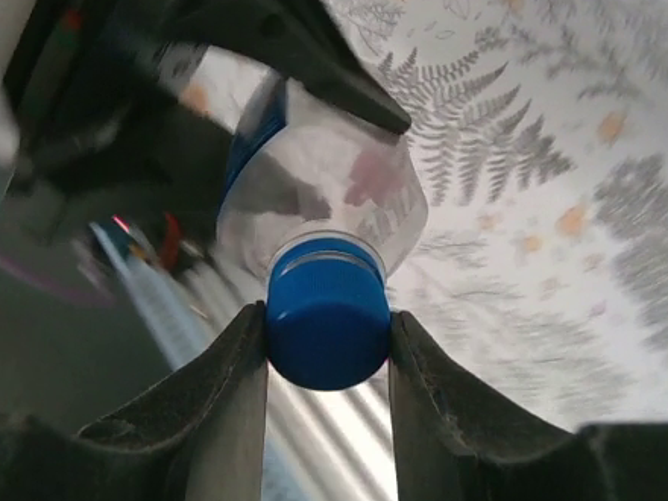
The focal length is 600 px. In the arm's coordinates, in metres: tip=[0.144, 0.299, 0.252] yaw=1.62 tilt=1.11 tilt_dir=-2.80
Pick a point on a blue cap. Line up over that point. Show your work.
Blue cap: at (328, 321)
Where the gripper would land: (331, 318)
Gap right in the image ≈ 0.007 m
Gap up in the image ≈ -0.001 m
Image right, in the arm's axes = (cos(yaw), sin(yaw)) = (cos(1.62), sin(1.62)) = (-0.049, 0.999)
Image up, in the arm's axes = (-sin(yaw), cos(yaw)) = (-0.999, -0.049)
Move = gap right × image right + gap up × image up = 0.007 × (-0.049, 0.999) + (-0.001) × (-0.999, -0.049) = (0.001, 0.007) m
Goal = tip + move = (0.144, 0.299) + (0.001, 0.007) = (0.145, 0.306) m
Distance to move = √(0.001² + 0.007²) = 0.007 m
Already lined up (within 0.02 m)? 0.007 < 0.02, so yes
